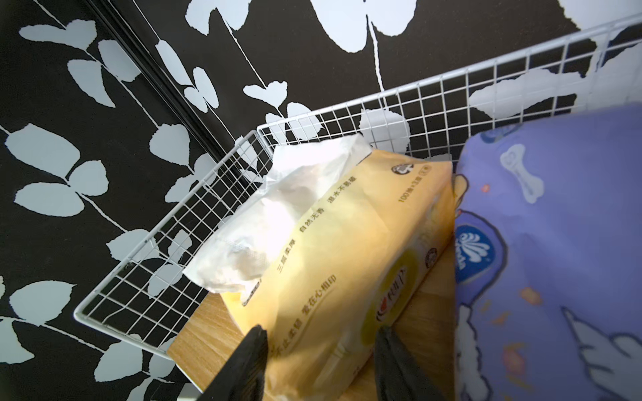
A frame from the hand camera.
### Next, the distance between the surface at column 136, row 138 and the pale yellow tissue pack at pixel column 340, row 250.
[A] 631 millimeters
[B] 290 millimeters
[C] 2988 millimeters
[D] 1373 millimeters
A

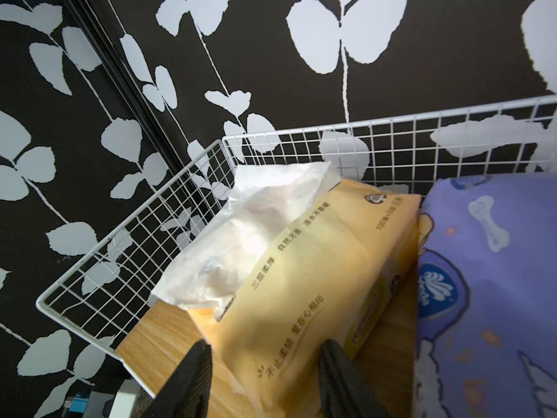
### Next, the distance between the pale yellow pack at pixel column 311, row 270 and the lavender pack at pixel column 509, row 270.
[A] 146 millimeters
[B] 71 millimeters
B

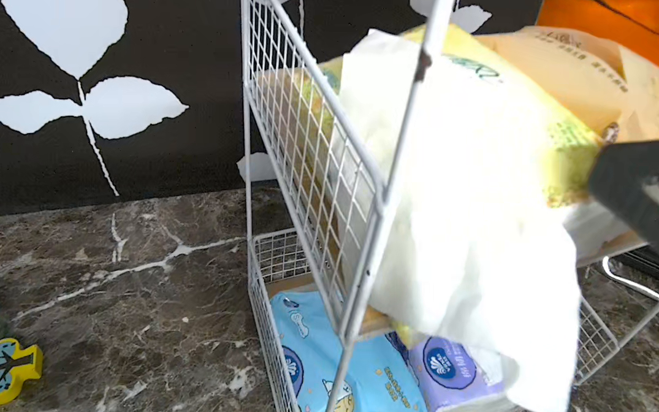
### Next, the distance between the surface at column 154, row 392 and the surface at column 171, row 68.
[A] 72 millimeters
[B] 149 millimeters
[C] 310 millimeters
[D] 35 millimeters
C

